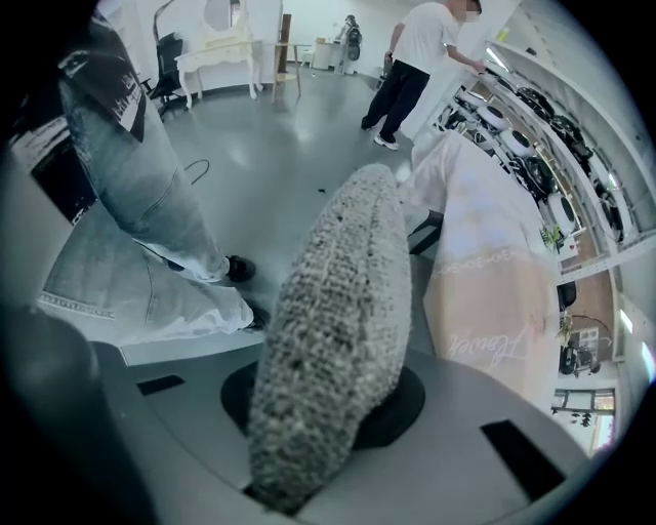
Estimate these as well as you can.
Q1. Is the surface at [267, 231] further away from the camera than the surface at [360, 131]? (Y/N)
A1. N.

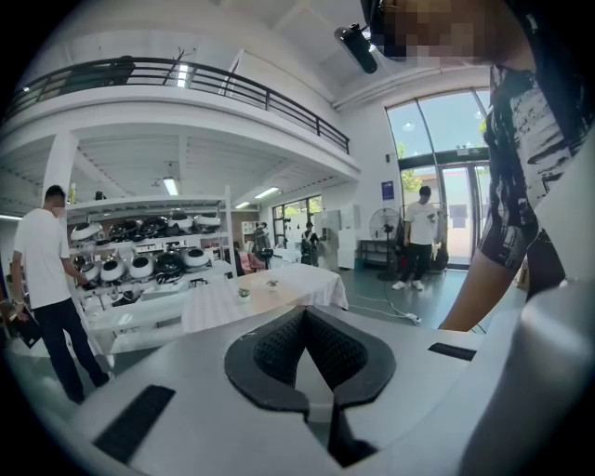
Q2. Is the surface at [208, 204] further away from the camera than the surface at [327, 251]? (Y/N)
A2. N.

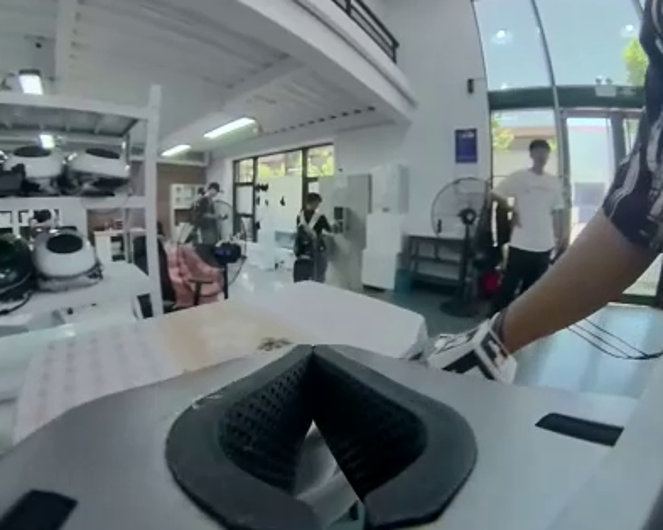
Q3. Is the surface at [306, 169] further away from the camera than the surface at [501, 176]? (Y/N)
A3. Y.

